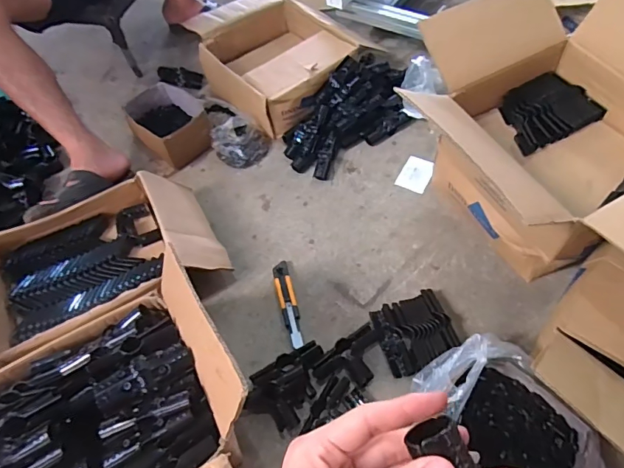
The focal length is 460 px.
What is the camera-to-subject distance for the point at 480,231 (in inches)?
37.28

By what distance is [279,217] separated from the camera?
1026 millimetres

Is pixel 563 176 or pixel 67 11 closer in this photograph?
pixel 563 176

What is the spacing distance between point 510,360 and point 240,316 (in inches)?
19.16

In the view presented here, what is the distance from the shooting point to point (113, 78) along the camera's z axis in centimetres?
136.6

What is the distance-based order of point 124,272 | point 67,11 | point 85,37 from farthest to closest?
1. point 85,37
2. point 67,11
3. point 124,272

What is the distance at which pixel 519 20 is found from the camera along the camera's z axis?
0.82 meters

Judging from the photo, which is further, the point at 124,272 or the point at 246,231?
the point at 246,231

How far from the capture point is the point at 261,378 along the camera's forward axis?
0.79 metres

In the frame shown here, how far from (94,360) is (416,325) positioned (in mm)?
527

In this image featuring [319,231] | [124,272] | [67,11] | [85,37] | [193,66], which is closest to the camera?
[124,272]

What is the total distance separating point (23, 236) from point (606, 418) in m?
1.03

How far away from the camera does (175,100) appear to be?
1193 millimetres

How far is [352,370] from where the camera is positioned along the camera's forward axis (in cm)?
79.1

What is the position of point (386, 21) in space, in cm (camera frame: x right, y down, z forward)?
(19.6, -56.1, 121.7)

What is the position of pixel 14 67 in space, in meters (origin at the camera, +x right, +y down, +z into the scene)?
(-0.609, -0.341, 0.950)

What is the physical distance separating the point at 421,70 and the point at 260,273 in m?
0.56

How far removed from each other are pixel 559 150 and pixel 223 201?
2.274 feet

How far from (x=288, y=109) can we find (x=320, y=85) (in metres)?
0.10

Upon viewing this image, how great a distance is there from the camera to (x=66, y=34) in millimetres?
1476

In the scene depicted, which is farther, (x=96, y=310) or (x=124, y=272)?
(x=124, y=272)

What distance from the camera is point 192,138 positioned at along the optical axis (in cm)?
110.9

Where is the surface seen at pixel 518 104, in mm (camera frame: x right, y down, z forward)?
(386, -242, 858)
